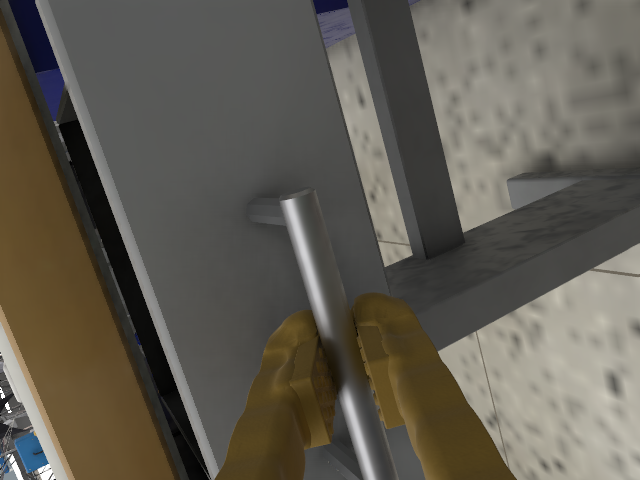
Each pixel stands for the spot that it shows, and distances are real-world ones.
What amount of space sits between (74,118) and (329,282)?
32.3 cm

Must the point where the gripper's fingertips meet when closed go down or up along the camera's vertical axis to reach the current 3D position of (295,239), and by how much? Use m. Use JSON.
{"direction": "up", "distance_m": 0.031}

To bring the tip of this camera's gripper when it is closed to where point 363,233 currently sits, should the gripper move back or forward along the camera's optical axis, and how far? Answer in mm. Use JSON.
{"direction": "forward", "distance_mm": 27}

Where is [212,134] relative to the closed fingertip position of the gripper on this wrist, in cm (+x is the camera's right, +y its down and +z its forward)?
(-4.0, -6.3, 0.2)

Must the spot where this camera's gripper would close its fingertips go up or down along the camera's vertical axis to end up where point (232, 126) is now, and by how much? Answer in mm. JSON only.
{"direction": "up", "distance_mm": 66}

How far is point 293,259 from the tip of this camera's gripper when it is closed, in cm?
3.4

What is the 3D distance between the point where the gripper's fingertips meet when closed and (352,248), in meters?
0.038

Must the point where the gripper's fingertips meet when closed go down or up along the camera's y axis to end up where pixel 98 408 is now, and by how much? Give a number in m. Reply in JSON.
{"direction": "down", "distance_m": 0.026}

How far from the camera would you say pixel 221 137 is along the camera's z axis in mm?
174

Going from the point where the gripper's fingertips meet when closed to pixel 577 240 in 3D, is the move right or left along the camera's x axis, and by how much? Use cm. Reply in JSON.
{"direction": "right", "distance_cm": 26.4}

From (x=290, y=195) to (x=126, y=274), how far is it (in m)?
0.326

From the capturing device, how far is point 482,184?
3.536ft

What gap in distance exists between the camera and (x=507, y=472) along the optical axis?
8.6 centimetres

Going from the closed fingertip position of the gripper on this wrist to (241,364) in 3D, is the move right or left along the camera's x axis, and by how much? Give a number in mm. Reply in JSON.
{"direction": "left", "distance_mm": 32}

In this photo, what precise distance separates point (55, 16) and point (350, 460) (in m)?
0.156

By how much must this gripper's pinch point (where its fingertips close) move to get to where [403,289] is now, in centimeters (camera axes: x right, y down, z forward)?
(7.9, 2.0, 42.1)

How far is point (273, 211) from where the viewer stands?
0.519 feet

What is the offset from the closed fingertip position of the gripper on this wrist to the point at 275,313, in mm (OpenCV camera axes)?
(-22, -7, 15)

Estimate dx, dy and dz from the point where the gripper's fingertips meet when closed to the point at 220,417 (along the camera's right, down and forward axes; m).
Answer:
(-0.039, 0.025, 0.009)

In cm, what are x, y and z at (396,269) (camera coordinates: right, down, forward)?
(8.9, 3.4, 66.5)
